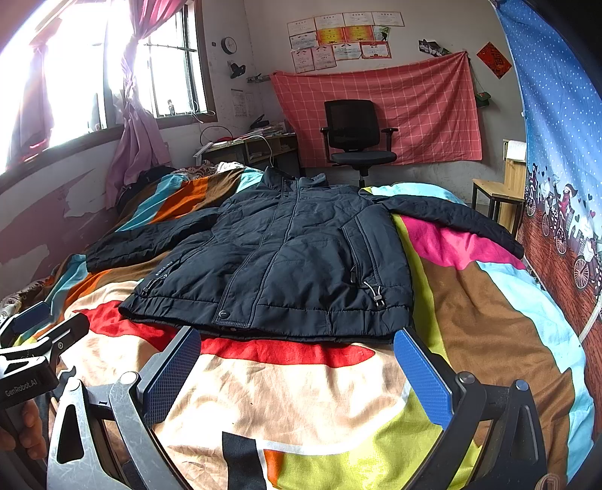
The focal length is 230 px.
Please tell me the depth of the spot at column 160, row 220 as seen from the camera. (Unit: millimeters) Digits only. 717
Please tell me the depth of the spot at column 263, row 423 as seen from the camera. (Unit: millimeters) Digits only. 200
camera to the spot at column 275, row 270 distance pls
(Unit: millimeters) Digits only. 367
How far is the spot at column 160, row 220 from the spot at column 392, row 327? (Unit: millimeters) Digits only. 791
does the spot at column 394, row 75 exceed 800 millimetres in distance from the camera
(Y/N) Y
Say the depth of the spot at column 464, row 179. (Unit: millimeters) Digits only. 1702
Estimate the camera's range to the spot at column 392, row 327. (Unit: millimeters) Digits only. 267
How far from the camera would you say the spot at column 456, row 329 is? (Unit: millimeters) Digits only. 266
